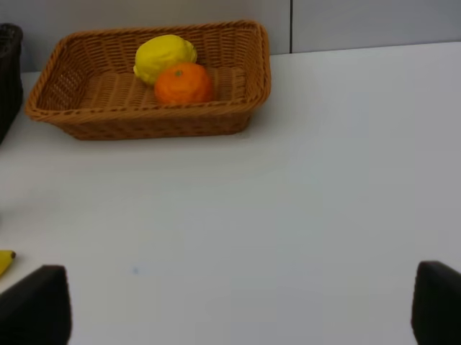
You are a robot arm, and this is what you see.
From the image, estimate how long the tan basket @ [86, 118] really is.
11.8 in
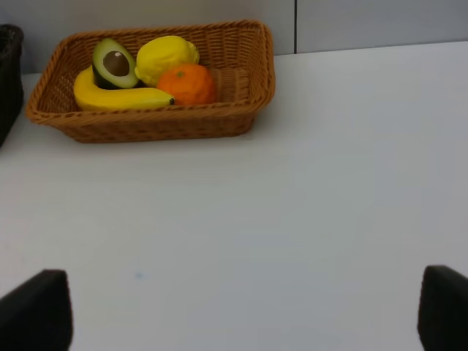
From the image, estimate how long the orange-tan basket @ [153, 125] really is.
11.8 in
